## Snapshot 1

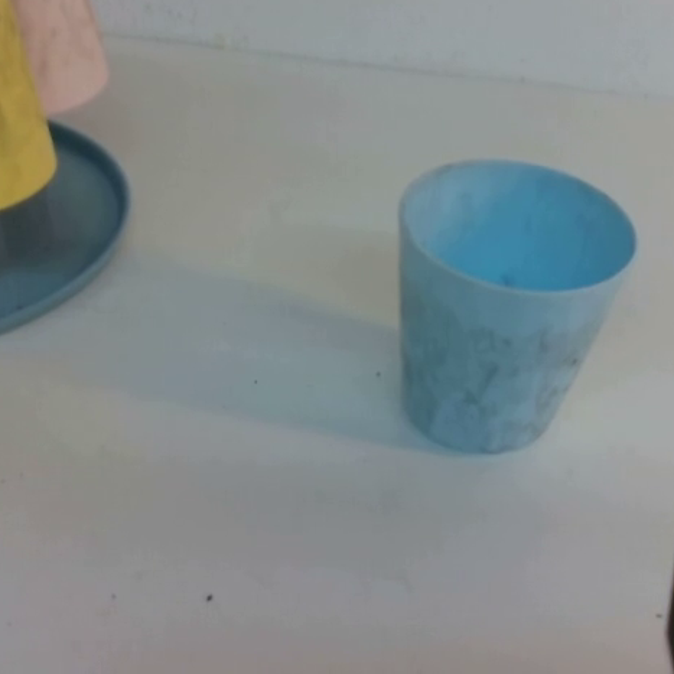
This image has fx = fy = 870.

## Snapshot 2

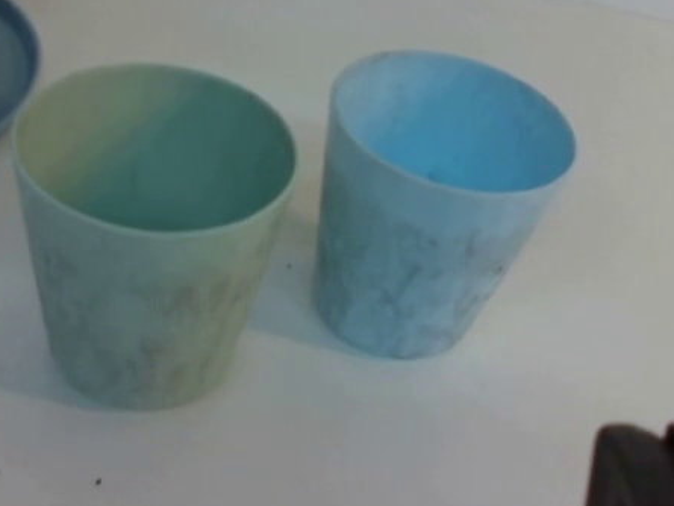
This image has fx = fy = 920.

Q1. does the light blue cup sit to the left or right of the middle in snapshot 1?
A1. right

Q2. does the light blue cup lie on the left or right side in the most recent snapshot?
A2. right

